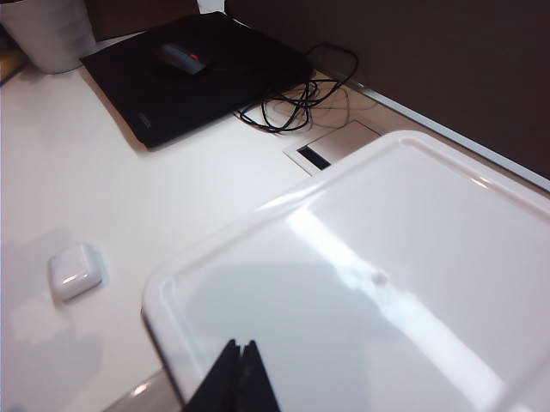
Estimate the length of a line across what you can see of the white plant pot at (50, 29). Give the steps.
Physical span ≈ 12.9 cm
Opposite edges: (17, 42), (89, 24)
Span in pixels = √((89 − 17)² + (42 − 24)²) = 74 px
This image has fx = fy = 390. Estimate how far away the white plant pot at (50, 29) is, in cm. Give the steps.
Depth = focal length × physical span / span in pixels = 390 × 12.9 / 74 = 68.0 cm
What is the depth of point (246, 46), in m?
0.657
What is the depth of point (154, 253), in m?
0.396
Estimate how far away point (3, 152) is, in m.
0.569
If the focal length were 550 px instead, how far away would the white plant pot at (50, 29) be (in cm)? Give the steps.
Depth = focal length × physical span / span in pixels = 550 × 12.9 / 74 = 95.9 cm
